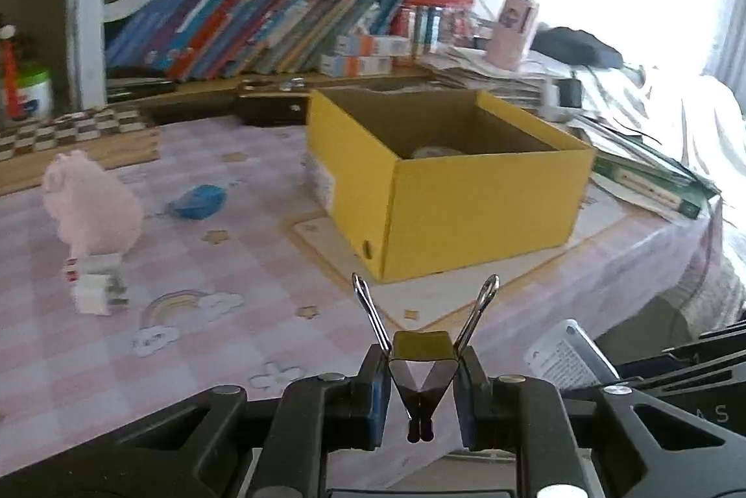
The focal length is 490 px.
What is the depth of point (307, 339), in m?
0.355
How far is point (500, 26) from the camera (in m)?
0.950
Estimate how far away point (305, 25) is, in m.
0.863
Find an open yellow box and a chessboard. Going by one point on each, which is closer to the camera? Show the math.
Open yellow box: pixel (469, 194), depth ≈ 41.7 cm
Chessboard: pixel (58, 142), depth ≈ 48.2 cm
Comparison: 41.7 < 48.2
Answer: open yellow box
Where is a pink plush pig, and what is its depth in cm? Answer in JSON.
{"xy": [90, 204], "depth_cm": 34.7}
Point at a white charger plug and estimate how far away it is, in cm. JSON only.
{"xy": [96, 295], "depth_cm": 31.6}
